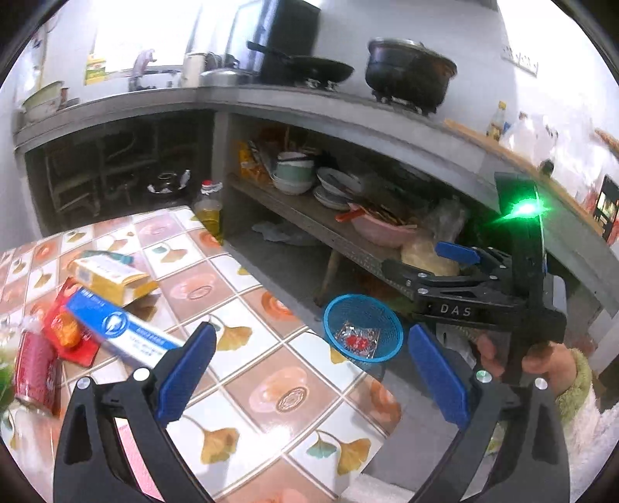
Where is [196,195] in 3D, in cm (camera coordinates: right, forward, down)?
(-52.2, 98.6, -30.2)

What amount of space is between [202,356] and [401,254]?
688mm

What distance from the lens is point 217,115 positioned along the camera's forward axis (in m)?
0.86

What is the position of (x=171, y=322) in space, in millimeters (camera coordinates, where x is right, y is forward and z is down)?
(-178, 265, 80)

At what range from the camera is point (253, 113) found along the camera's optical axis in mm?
701

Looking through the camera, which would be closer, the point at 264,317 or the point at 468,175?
the point at 264,317

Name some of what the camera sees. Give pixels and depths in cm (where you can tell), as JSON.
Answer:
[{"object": "long blue-and-white box", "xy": [124, 329], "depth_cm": 20.0}, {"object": "red packet", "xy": [82, 347]}, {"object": "flat red wrapper", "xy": [66, 329]}, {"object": "yellow carton", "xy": [112, 279], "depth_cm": 22.0}, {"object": "tiled counter", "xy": [271, 391], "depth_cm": 22.6}, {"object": "foil wrapper", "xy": [358, 341], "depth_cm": 74.1}]

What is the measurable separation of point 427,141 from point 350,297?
52.3cm

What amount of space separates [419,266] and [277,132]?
0.90 meters

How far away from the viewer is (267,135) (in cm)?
101.3

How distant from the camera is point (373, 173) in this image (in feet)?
2.83

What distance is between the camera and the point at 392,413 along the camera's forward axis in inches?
8.90

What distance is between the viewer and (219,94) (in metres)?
0.73

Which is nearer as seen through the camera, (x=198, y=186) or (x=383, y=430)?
(x=383, y=430)

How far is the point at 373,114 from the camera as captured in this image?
0.44m

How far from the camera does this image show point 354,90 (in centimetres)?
91.6

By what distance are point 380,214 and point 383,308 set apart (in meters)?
0.30

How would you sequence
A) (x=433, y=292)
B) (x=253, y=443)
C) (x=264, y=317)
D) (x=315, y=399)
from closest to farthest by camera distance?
(x=433, y=292) < (x=253, y=443) < (x=315, y=399) < (x=264, y=317)
